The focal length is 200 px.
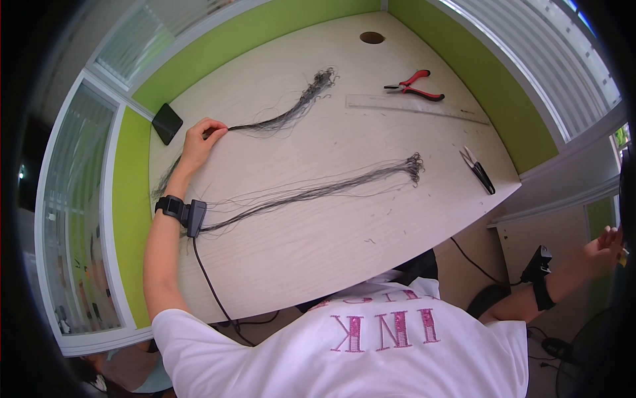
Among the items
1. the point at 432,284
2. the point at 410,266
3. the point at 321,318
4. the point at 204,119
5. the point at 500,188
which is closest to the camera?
the point at 321,318

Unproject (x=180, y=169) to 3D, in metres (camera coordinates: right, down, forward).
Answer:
(-0.262, -0.047, 0.293)

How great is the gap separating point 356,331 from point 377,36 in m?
0.59

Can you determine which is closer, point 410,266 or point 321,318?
point 321,318

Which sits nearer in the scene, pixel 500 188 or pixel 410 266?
pixel 500 188

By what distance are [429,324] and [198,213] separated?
39.9cm

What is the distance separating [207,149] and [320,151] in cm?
21.9

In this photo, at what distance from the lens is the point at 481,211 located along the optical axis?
281 millimetres

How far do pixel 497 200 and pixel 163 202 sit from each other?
0.59m

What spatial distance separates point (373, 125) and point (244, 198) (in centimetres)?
25.8

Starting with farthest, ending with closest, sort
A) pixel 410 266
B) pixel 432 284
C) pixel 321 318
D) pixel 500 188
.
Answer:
pixel 410 266
pixel 432 284
pixel 500 188
pixel 321 318

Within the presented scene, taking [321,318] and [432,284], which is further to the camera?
[432,284]

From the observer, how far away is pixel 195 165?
1.030ft

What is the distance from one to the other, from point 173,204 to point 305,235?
9.25 inches

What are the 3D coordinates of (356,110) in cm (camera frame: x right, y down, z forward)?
(5.3, -15.4, 34.3)

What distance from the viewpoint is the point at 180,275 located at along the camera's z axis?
32.0cm

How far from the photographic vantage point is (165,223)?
0.26m

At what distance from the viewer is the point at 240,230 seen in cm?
32.3

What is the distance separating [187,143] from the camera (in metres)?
0.30

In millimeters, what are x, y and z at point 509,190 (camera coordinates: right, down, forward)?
(354, -10, 278)

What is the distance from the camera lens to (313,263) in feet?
0.99

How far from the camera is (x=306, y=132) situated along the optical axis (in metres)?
0.34

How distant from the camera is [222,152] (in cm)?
35.8
